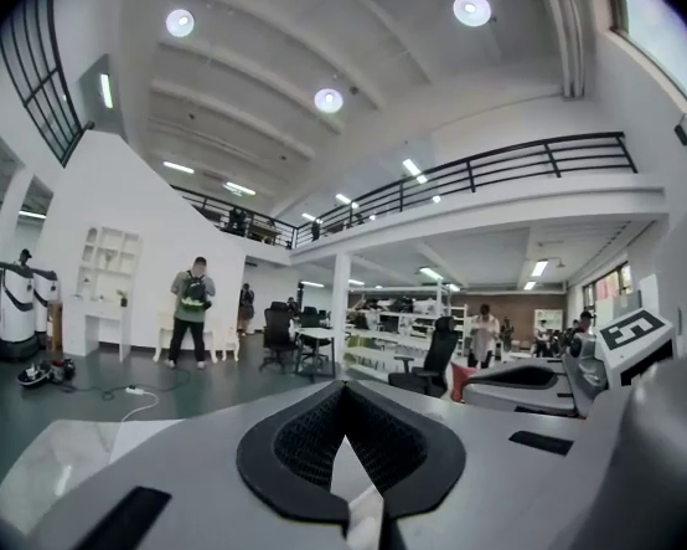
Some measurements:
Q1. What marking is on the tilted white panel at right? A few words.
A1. A bold black-and-white square marker

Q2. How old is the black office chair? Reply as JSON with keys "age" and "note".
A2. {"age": null, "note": "The photo can't show how old the chair is."}

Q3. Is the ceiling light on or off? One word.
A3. On

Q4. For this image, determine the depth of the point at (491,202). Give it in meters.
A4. Somewhere near 2.00 m.

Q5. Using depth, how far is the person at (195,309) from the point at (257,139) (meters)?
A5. About 5.62 m apart.

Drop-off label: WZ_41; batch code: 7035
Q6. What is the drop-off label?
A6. The drop-off label is WZ_41.

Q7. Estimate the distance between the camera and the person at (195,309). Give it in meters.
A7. About 2.33 m from the camera.

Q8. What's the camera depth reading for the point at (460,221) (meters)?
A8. Around 2.33 m.

